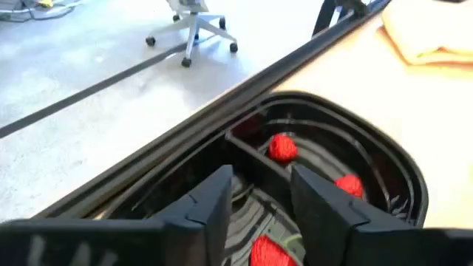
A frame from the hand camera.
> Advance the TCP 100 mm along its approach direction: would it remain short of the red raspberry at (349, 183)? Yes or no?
no
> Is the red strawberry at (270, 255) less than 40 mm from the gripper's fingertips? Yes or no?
no
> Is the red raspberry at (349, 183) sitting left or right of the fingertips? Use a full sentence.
With the gripper as reference, the red raspberry at (349, 183) sits to the right.
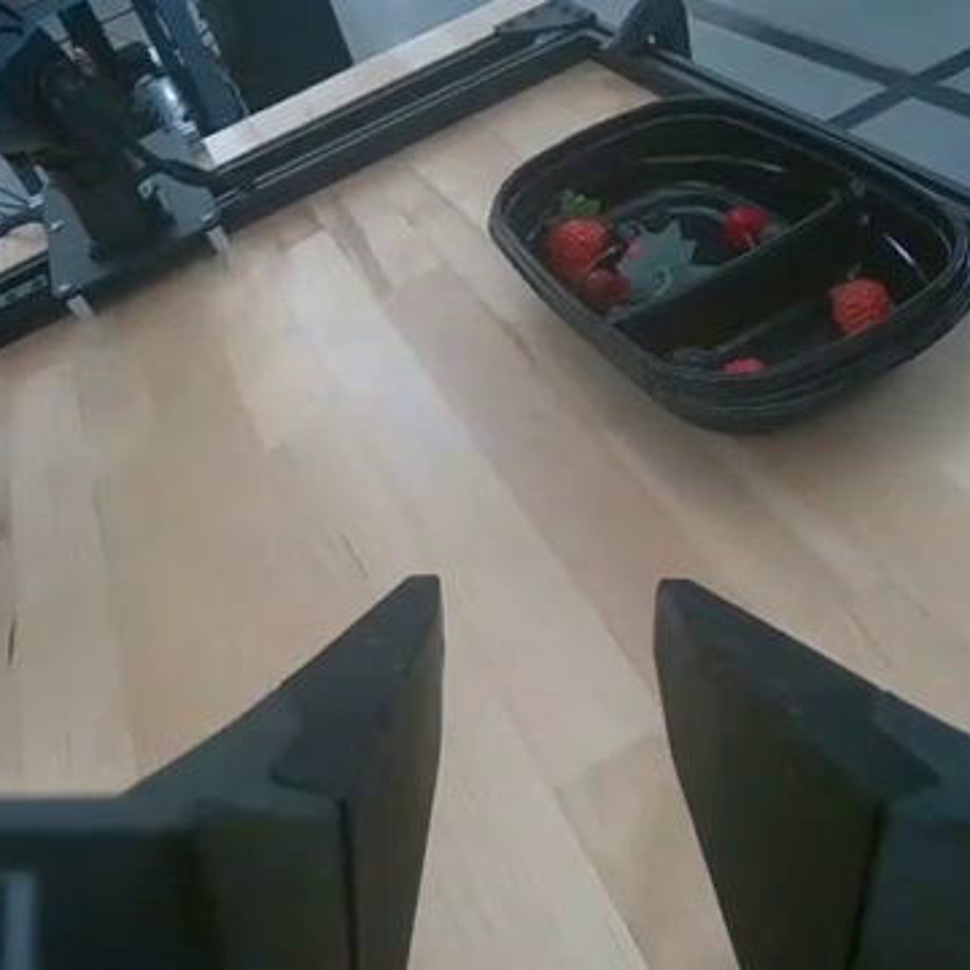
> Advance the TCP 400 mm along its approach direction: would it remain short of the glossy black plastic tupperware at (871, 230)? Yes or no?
no
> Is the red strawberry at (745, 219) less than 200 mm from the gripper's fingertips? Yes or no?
no
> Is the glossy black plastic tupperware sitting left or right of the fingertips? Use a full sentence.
With the gripper as reference, the glossy black plastic tupperware sits to the right.
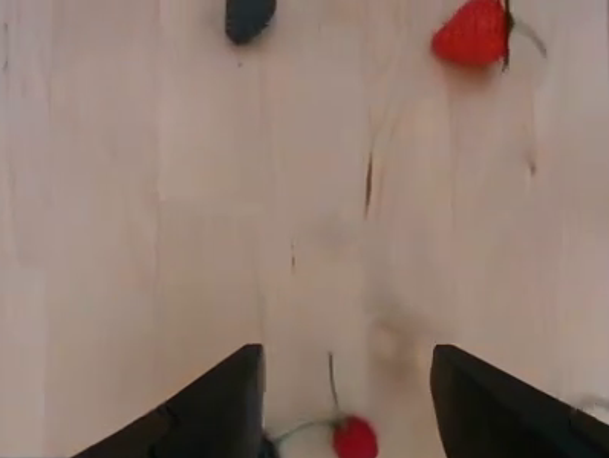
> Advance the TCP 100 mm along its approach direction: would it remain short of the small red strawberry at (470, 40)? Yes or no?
yes
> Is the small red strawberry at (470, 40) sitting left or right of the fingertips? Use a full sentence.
With the gripper as reference, the small red strawberry at (470, 40) sits to the right.
